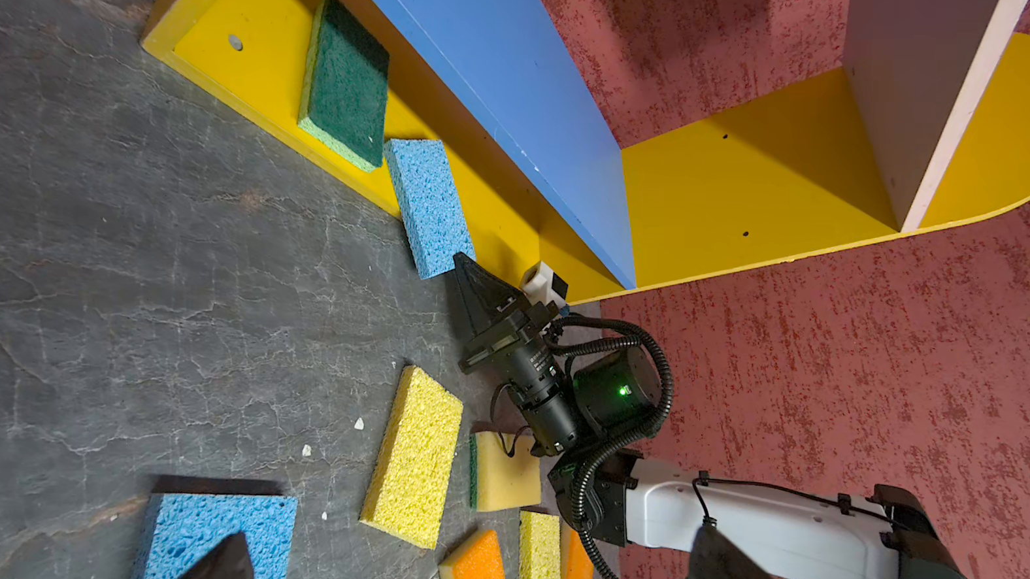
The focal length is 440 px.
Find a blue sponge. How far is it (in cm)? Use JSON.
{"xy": [425, 189], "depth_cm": 41.7}
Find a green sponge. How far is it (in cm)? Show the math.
Position in the image: (347, 59)
Endpoints: (339, 155), (350, 11)
Apparent span = √((350 - 339)² + (155 - 11)²) = 144 px
Actual span ≈ 11.9 cm
Depth = focal length · actual span / apparent span = 440 · 11.9 / 144 = 36.4 cm
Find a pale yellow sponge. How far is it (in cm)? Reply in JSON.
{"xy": [404, 506], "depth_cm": 34.1}
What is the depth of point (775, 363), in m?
0.75
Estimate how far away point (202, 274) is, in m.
0.26
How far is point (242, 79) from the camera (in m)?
0.29
